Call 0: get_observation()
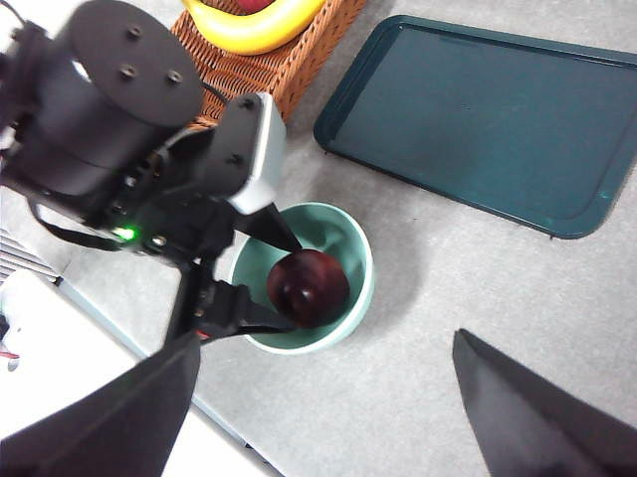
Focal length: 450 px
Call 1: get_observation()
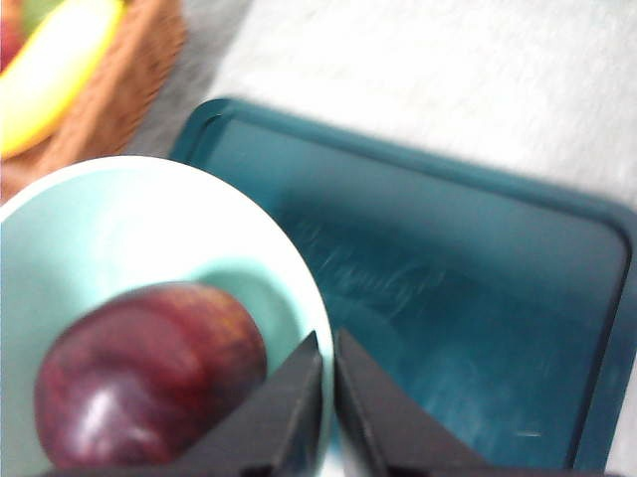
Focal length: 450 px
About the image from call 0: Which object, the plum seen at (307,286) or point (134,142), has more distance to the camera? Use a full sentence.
Of the two, the plum seen at (307,286) and point (134,142), the farther is the plum seen at (307,286).

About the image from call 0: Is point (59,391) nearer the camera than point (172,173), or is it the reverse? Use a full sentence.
Of the two, point (59,391) and point (172,173), the one nearest the camera is point (172,173).

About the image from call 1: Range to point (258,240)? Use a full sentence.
Point (258,240) lies at roughly 154 millimeters from the camera.

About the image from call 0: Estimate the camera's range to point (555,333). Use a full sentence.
Measured from the camera, point (555,333) is 308 millimeters away.

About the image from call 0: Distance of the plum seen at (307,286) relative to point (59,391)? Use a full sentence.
In the real scene, point (59,391) and the plum seen at (307,286) are separated by 305 millimeters, point to point.

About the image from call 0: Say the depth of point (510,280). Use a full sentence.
The distance from the camera to point (510,280) is 332 millimeters.

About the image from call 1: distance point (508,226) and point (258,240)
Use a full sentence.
The distance separating point (508,226) and point (258,240) is roughly 137 millimeters.

